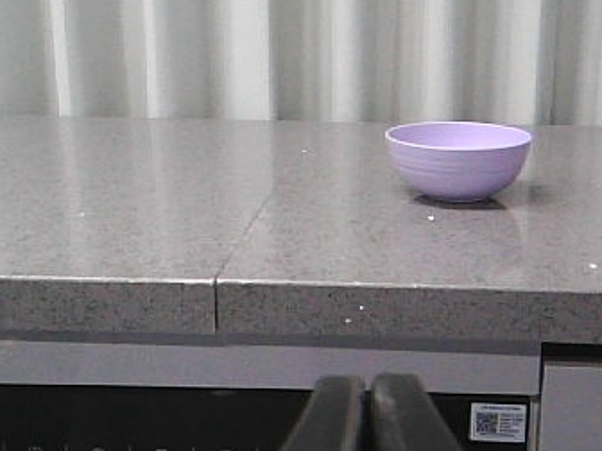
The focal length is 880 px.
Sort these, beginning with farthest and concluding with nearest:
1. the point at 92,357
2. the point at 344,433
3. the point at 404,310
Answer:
the point at 92,357
the point at 404,310
the point at 344,433

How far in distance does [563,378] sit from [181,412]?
27.8 cm

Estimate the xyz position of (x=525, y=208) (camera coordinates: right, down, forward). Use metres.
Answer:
(0.201, -0.015, 0.784)

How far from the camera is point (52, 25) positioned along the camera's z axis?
127.8 centimetres

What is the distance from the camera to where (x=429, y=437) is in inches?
3.84

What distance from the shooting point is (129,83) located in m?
1.29

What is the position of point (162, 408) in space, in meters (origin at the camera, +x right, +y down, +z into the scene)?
(-0.102, 0.136, 0.670)

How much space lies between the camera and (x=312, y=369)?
0.64m

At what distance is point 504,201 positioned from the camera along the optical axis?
2.641 ft

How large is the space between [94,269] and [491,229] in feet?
1.02

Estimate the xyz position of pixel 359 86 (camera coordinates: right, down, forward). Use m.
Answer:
(0.080, -0.191, 1.220)

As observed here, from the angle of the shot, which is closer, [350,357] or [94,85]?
[350,357]

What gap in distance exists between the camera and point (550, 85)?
3.948ft

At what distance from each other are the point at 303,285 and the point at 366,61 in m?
0.67

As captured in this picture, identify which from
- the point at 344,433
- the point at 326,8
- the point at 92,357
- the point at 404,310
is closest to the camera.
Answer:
the point at 344,433

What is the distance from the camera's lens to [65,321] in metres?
0.64

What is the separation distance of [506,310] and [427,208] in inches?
8.09

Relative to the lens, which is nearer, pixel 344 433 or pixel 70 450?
pixel 344 433

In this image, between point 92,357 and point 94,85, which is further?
point 94,85

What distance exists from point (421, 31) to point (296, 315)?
680 millimetres

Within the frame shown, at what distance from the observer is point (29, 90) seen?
1.31m

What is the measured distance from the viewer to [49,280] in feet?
2.07

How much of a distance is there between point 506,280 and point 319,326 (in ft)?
0.44
